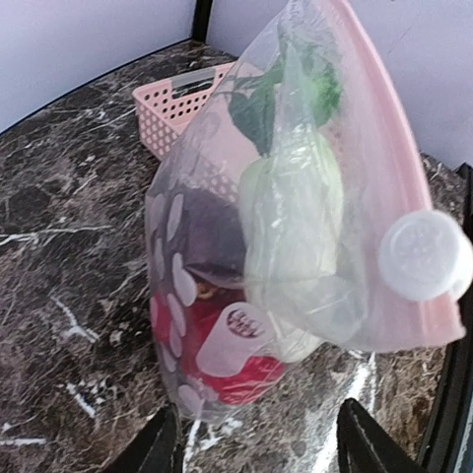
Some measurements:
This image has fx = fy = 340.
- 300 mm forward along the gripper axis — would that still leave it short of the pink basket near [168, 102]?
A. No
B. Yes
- B
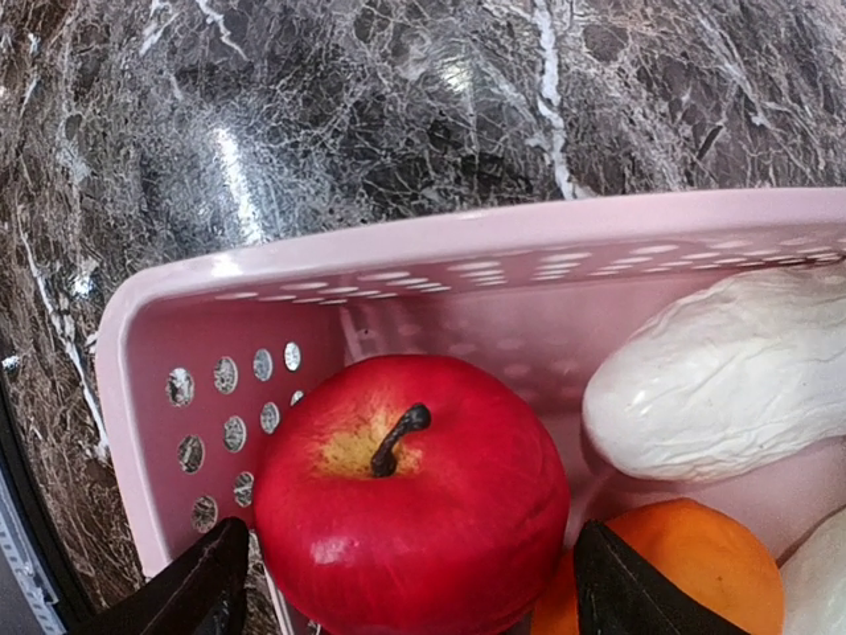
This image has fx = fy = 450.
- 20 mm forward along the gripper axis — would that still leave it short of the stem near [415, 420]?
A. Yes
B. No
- B
